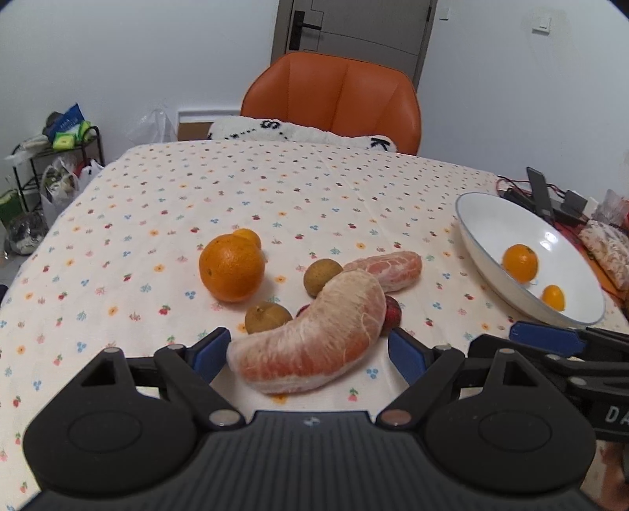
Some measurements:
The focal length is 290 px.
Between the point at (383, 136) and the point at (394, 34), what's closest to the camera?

The point at (383, 136)

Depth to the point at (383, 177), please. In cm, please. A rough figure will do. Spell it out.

Thirty-eight centimetres

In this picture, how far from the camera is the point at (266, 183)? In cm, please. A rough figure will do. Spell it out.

Thirty-one centimetres

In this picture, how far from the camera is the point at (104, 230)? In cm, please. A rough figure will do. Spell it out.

Twenty-one centimetres

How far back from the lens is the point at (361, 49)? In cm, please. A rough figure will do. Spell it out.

One hundred twenty-nine centimetres

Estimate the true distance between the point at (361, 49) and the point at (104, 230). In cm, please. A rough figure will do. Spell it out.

One hundred sixty-five centimetres

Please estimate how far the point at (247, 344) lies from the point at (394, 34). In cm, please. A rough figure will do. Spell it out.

One hundred eighty-one centimetres

